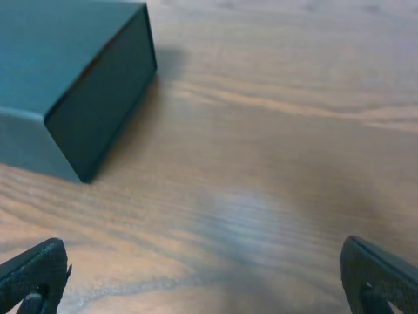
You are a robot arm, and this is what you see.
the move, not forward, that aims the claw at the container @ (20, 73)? You point straight at the container @ (20, 73) after moving 14.2 cm left and 3.8 cm up.
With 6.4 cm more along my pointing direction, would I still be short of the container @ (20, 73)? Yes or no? yes
